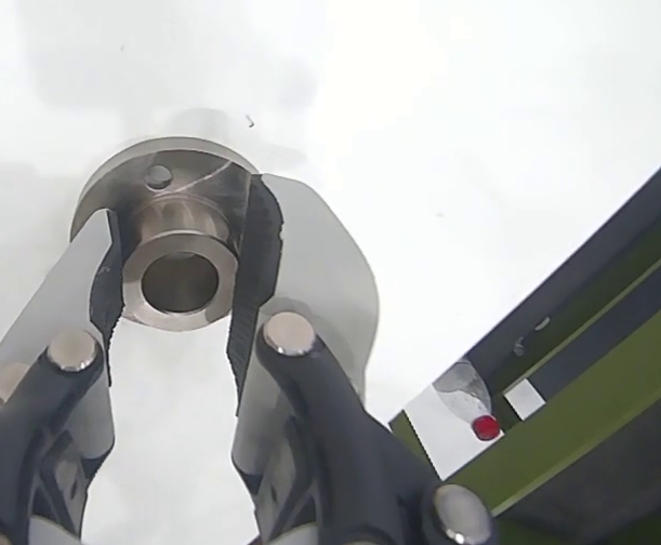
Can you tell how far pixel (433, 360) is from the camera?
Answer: approximately 7.5 inches
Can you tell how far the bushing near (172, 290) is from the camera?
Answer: approximately 4.8 inches
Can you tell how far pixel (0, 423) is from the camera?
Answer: approximately 2.6 inches
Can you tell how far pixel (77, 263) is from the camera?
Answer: approximately 3.8 inches
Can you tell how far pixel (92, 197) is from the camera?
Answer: approximately 4.6 inches
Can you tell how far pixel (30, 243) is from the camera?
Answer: approximately 4.9 inches
